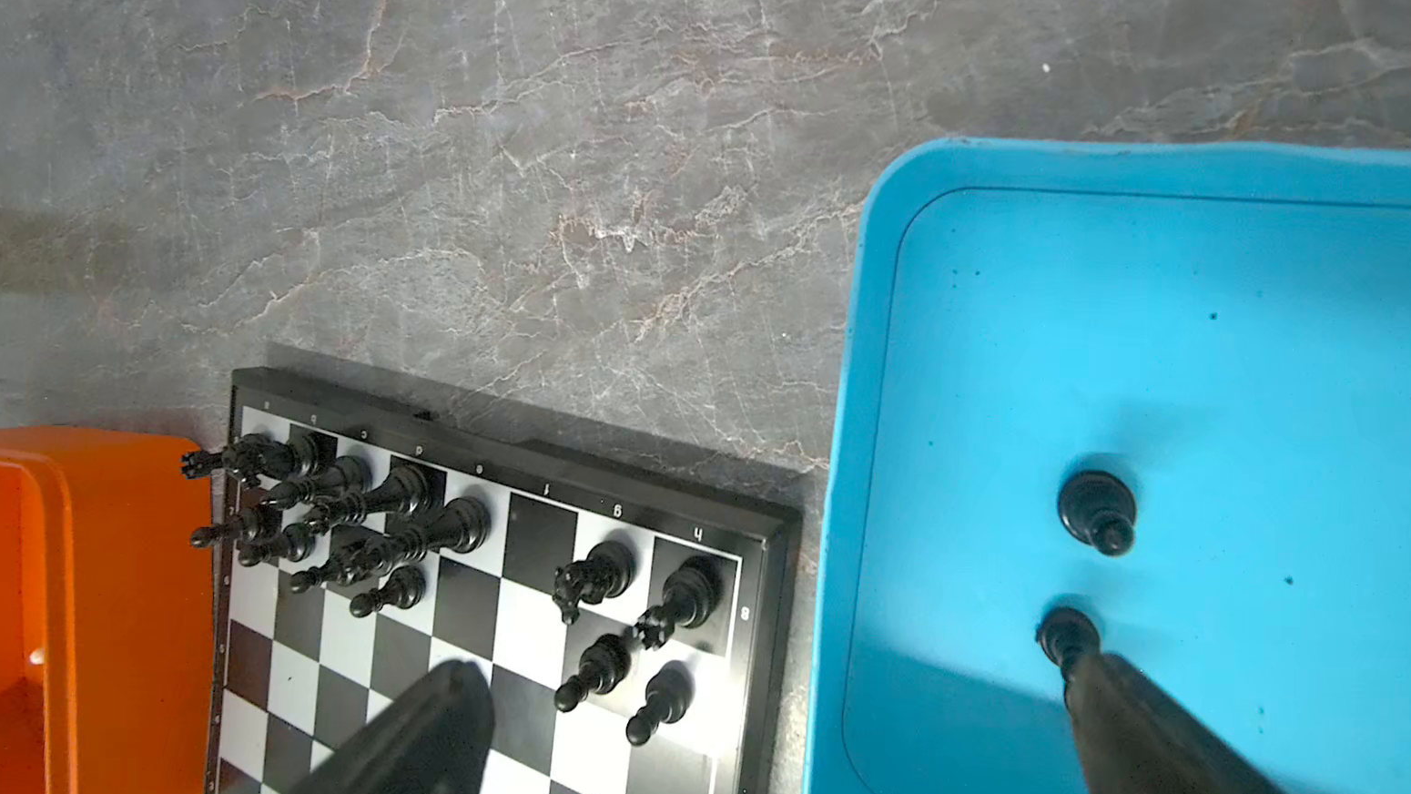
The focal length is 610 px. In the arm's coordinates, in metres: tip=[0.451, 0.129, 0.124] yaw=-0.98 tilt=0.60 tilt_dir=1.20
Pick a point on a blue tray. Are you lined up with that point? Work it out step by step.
Blue tray: pixel (1344, 362)
Where the gripper would land if lowered straight down: (894, 514)
Error right in the image ≈ 0.114 m
Error up in the image ≈ 0.045 m
Image right, in the arm's axes = (cos(yaw), sin(yaw)) = (cos(-0.98), sin(-0.98)) = (0.557, -0.830)
Image up, in the arm's axes = (-sin(yaw), cos(yaw)) = (0.830, 0.557)
Move = error right × image right + error up × image up = 0.114 × (0.557, -0.830) + 0.045 × (0.830, 0.557) = (0.101, -0.070) m
Goal = tip + move = (0.451, 0.129) + (0.101, -0.070) = (0.552, 0.059) m
Length of the move = √(0.101² + (-0.070)²) = 0.123 m
Lined up (within 0.02 m)? 0.123 ≥ 0.02, so no
